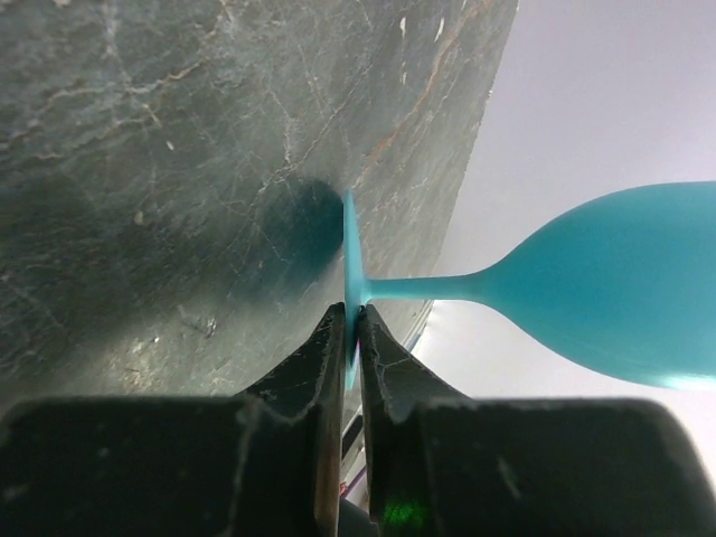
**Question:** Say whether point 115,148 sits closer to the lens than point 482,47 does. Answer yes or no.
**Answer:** Yes.

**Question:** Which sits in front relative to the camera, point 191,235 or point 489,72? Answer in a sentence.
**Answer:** That would be point 191,235.

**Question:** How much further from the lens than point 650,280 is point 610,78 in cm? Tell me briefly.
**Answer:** Roughly 23.7cm farther from the camera.

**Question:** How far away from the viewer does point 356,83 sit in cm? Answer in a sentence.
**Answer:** The camera is 14.8cm from point 356,83.

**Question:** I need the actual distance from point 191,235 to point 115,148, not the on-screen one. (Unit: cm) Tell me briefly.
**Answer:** About 3.1cm.

